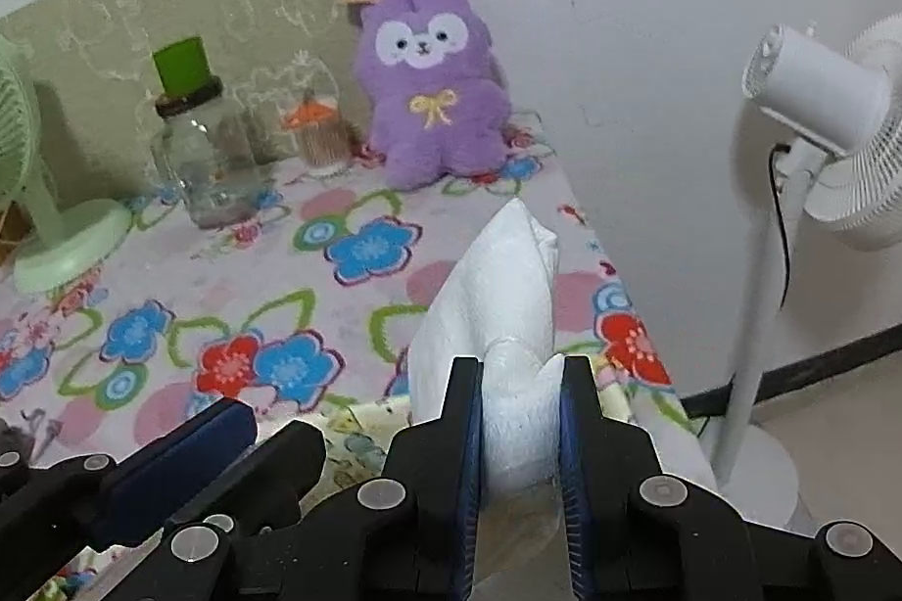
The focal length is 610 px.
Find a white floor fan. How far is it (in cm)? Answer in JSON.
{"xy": [883, 121], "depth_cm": 55.5}
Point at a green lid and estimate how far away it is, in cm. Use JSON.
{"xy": [181, 64], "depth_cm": 48.5}
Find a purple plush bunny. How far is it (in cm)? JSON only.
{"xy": [426, 68], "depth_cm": 54.9}
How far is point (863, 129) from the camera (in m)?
0.574
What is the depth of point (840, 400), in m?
1.123
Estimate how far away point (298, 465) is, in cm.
13.1
